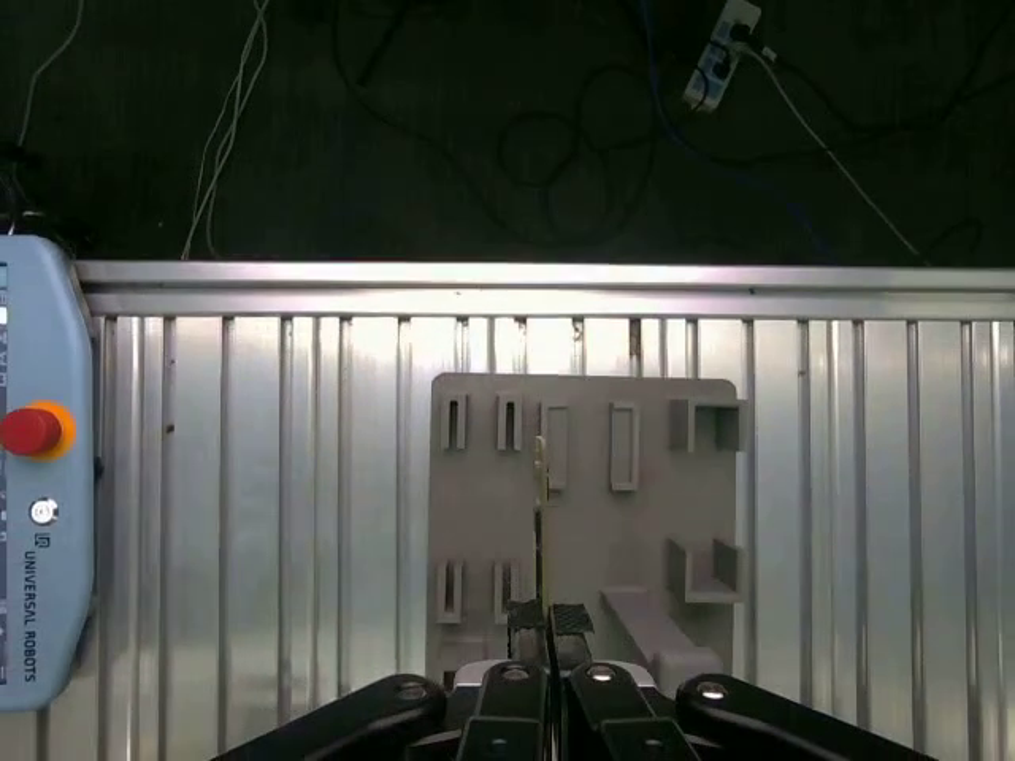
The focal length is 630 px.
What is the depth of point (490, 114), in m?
1.281
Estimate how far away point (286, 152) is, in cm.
126.6
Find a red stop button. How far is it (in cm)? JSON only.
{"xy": [29, 432], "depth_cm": 36.8}
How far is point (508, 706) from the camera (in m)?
0.098
